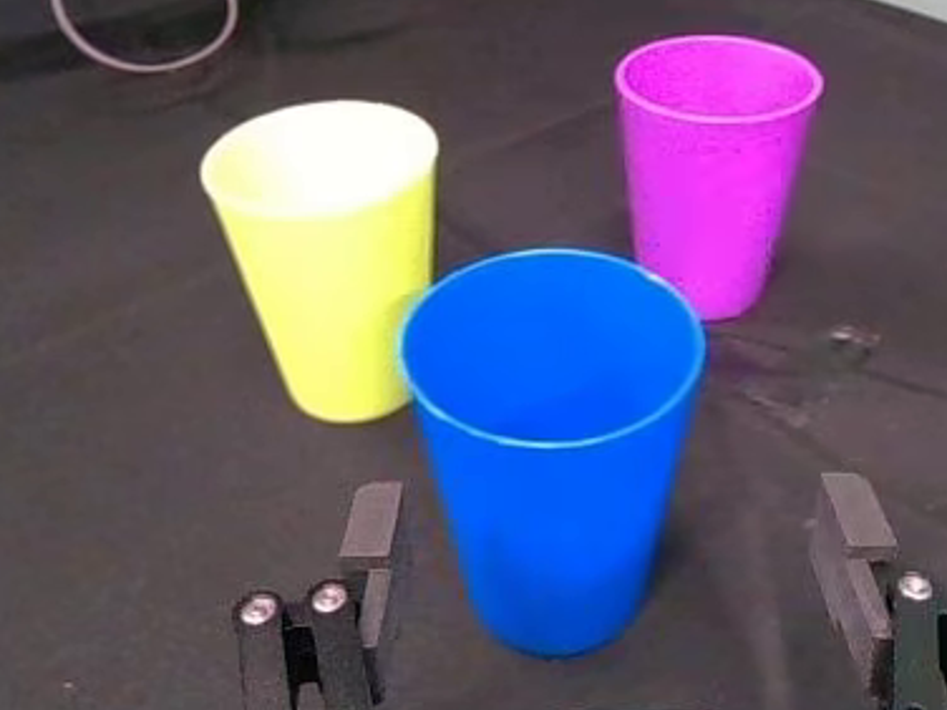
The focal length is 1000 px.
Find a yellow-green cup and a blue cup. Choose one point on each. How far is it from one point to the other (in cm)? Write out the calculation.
Yellow-green cup: at (328, 250), depth ≈ 25.5 cm
Blue cup: at (552, 411), depth ≈ 25.8 cm
Difference in the image plane ≈ 7.1 cm
Depth difference = 25.8 − 25.5 = 0.3 cm
Straight-line distance = √(difference in the image plane² + depth difference²) = √(7.1² + 0.3²) = 7.1 cm
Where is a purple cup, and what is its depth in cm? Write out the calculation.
Position in the image: (719, 169)
Opposite edges: (624, 150), (789, 196)
Span in pixels = √((789 − 624)² + (196 − 150)²) = 171 px
Actual span ≈ 5.5 cm
Depth = focal length × actual span / span in pixels = 1000 × 5.5 / 171 = 32.2 cm
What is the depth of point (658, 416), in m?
0.188
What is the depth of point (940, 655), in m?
0.148
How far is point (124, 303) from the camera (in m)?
0.355
